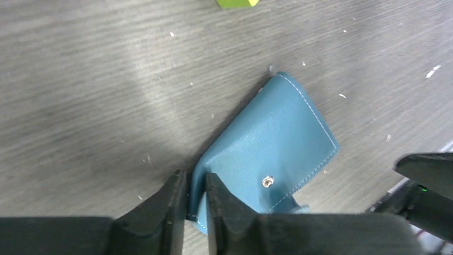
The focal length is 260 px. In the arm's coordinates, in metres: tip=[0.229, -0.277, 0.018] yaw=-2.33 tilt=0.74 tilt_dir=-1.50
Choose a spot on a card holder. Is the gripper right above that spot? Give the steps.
Card holder: at (273, 141)
Spot straight below the gripper: (193, 176)
Error right in the image ≈ 0.049 m
Error up in the image ≈ 0.016 m
Image right, in the arm's axes = (cos(yaw), sin(yaw)) = (cos(-2.33), sin(-2.33)) = (-0.688, -0.725)
Image up, in the arm's axes = (-sin(yaw), cos(yaw)) = (0.725, -0.688)
Move = error right × image right + error up × image up = 0.049 × (-0.688, -0.725) + 0.016 × (0.725, -0.688) = (-0.022, -0.047) m
Target = tip + move = (0.229, -0.277) + (-0.022, -0.047) = (0.207, -0.324) m
Length of the move = √((-0.022)² + (-0.047)²) = 0.052 m
Lined up (within 0.02 m)? 0.052 ≥ 0.02, so no
